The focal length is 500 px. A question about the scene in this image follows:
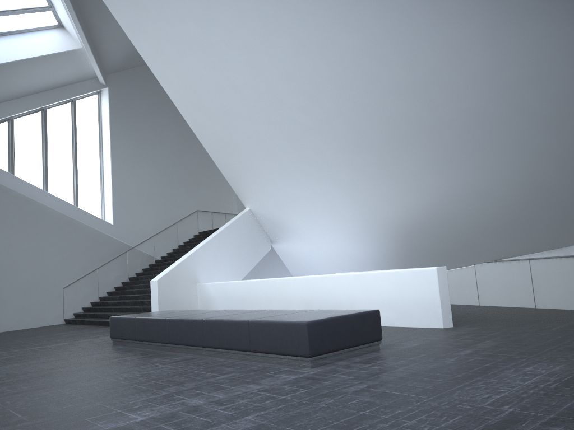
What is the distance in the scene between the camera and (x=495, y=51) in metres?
7.64

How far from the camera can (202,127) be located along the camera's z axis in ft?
50.5

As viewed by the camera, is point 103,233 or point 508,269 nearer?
point 508,269

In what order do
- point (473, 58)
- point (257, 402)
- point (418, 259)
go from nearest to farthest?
point (257, 402) < point (473, 58) < point (418, 259)

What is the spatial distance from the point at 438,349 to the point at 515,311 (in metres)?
5.09

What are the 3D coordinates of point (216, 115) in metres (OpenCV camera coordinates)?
(-2.03, -2.87, 14.26)

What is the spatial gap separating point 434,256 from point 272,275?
12.9 metres

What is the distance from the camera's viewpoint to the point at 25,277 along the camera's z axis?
16916mm

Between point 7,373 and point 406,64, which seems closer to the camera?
point 7,373

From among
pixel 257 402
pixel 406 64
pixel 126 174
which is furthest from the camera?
pixel 126 174

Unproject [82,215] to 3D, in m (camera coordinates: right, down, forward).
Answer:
(-7.89, 0.01, 19.14)

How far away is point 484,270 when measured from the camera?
12.6 metres

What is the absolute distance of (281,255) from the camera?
2082 centimetres

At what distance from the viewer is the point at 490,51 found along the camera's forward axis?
7.69m

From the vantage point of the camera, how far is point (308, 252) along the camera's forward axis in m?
18.9

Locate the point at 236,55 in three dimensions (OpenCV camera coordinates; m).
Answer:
(-1.17, -3.68, 11.44)

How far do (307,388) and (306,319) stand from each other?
55.1 inches

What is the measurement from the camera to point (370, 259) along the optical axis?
53.2ft

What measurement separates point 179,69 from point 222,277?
666cm

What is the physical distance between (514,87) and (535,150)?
142 centimetres

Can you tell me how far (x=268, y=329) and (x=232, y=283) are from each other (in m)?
7.00

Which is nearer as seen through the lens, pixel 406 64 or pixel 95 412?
pixel 95 412

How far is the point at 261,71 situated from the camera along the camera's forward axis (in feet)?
37.4
